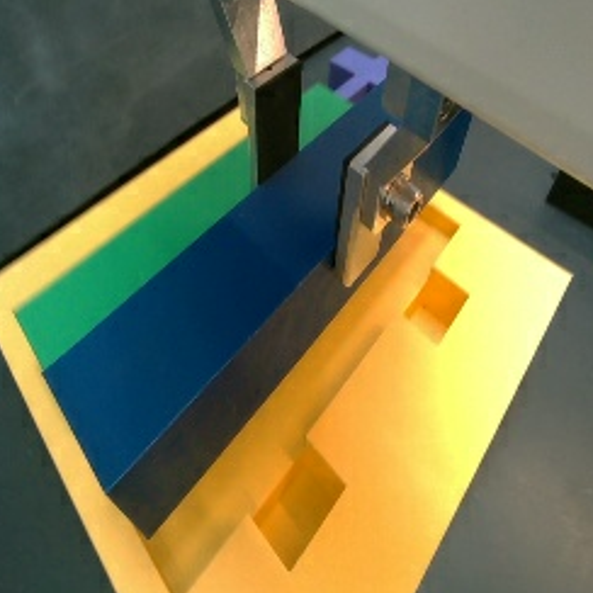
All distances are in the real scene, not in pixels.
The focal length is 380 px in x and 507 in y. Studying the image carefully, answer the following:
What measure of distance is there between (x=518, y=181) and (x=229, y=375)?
1.051 ft

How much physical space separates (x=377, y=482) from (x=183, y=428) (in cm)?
8.7

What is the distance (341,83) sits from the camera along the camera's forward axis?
379mm

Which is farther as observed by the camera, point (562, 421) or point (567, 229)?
point (567, 229)

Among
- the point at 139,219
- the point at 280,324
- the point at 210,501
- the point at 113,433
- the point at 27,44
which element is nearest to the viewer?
the point at 113,433

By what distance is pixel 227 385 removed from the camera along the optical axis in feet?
0.369

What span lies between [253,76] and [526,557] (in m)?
0.208

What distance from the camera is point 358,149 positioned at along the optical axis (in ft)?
0.363

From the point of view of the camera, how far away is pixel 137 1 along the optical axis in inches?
12.90

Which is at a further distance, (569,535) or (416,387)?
(569,535)

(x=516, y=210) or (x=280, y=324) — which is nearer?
(x=280, y=324)

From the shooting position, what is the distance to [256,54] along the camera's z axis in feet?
0.403

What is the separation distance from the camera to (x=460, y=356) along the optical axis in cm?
18.3

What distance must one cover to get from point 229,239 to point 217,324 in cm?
2.7

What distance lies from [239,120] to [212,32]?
0.138 metres

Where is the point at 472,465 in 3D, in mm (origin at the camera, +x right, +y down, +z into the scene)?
(73, 52, 158)

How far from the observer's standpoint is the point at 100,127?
310mm

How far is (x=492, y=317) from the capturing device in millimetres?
194

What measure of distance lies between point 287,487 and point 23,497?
0.147m

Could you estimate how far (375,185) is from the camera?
107 millimetres

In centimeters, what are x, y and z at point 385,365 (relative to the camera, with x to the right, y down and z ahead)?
(4.2, 2.4, 18.0)

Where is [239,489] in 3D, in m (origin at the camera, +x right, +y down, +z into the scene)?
(-0.024, 0.062, 0.162)

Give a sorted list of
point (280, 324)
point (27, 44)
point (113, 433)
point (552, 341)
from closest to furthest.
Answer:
point (113, 433) → point (280, 324) → point (552, 341) → point (27, 44)
